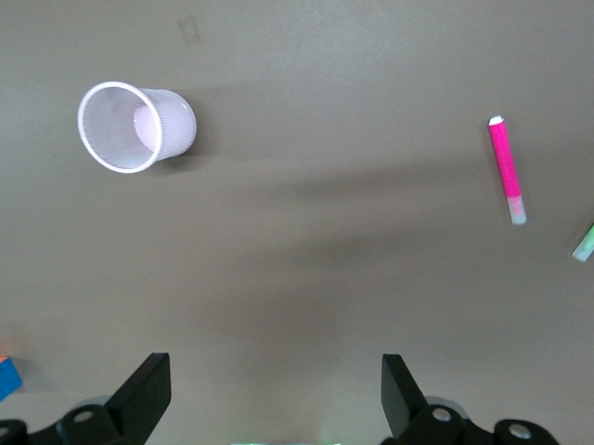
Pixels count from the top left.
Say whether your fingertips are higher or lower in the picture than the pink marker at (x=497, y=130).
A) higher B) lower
B
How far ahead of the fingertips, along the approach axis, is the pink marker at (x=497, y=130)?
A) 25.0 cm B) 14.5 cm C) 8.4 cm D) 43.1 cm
A
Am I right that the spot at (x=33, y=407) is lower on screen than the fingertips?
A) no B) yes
B
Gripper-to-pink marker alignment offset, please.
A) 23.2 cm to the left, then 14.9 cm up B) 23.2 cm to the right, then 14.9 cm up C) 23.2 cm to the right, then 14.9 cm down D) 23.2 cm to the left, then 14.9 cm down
B
